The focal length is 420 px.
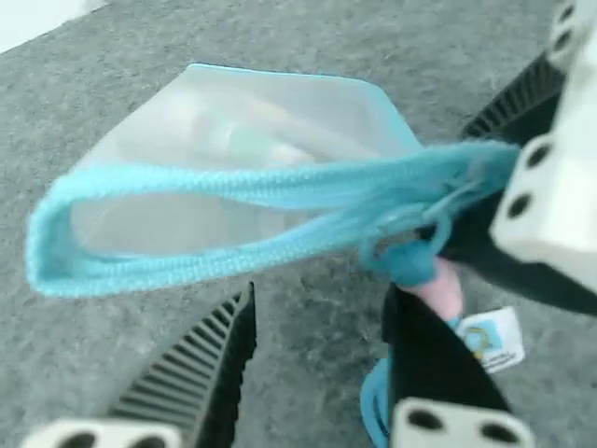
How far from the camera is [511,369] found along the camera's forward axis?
0.569ft

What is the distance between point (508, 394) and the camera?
0.558ft

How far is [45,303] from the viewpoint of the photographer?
21.9cm

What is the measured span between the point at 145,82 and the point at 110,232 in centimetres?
11.1

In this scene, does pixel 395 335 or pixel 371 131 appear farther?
pixel 371 131

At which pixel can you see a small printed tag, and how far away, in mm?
[490, 339], 179 mm

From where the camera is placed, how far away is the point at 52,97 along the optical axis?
290 mm

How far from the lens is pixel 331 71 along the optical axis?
0.26m

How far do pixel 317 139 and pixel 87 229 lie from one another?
13.9 cm

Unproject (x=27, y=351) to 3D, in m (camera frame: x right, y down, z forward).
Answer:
(-0.134, 0.062, 0.209)

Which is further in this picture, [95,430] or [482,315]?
[482,315]

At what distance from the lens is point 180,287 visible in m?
0.21

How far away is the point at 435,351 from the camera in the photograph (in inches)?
3.72

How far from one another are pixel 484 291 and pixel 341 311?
0.06m

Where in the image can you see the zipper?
(280,191)

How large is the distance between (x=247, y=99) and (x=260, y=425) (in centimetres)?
17.7

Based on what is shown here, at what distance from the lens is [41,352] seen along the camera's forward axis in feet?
0.68

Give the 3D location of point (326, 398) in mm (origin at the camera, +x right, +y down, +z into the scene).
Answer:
(12, 73, 180)

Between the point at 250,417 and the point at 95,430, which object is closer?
the point at 95,430
